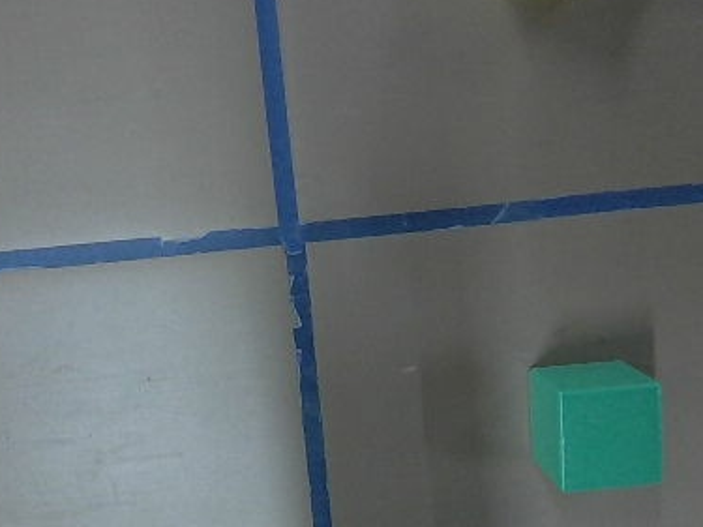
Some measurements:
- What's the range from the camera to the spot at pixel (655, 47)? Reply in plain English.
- That's 43 cm.
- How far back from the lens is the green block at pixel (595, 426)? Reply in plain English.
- Roughly 40 cm from the viewpoint.
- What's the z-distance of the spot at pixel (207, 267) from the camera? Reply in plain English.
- Close to 42 cm.
